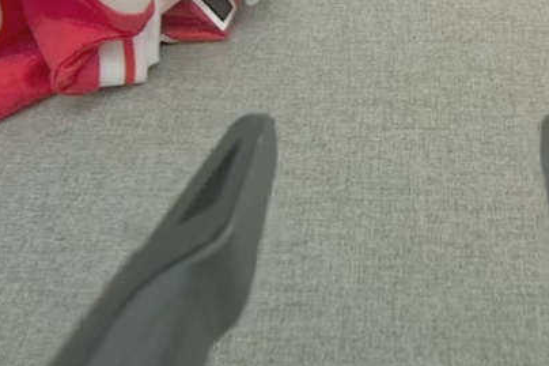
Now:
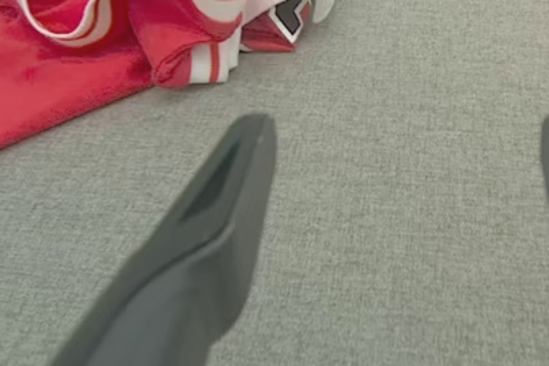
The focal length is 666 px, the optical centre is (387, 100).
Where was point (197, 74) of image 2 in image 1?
[109, 75]
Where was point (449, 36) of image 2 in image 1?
[407, 12]
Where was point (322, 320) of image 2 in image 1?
out of view
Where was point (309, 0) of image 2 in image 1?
out of view
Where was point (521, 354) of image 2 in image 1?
out of view
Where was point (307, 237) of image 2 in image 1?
hidden
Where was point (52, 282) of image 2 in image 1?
out of view
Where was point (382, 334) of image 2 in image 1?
out of view
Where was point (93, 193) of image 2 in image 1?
out of view
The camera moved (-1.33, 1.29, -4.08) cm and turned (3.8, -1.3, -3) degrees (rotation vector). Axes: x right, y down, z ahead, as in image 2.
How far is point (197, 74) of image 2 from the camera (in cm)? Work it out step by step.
Same point in image 1: (109, 75)
Lens distortion: small
With the camera's turn undone = (109, 75) rotated by (-3.8, 1.3, 3) degrees = (127, 105)
Shift in x = 127 - 197 = -70 px
Pixels from centre = 127 - 387 = -260 px
Depth = (focal length · move right - pixels from centre · move ahead) / shift = (666 · (-1.33) - (-260) · (-4.08)) / (-70) = (-885.78 - 1060.8) / (-70) = -1946.58 / (-70) = 27.8 cm
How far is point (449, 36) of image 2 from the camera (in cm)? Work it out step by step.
Same point in image 1: (407, 12)
Lens distortion: small
With the camera's turn undone = (407, 12) rotated by (-3.8, 1.3, 3) degrees = (425, 58)
Shift in x = 425 - 449 = -24 px
Pixels from centre = 425 - 387 = 38 px
Depth = (focal length · move right - pixels from centre · move ahead) / shift = (666 · (-1.33) - 38 · (-4.08)) / (-24) = (-885.78 - (-155.04)) / (-24) = -730.74 / (-24) = 30.4 cm
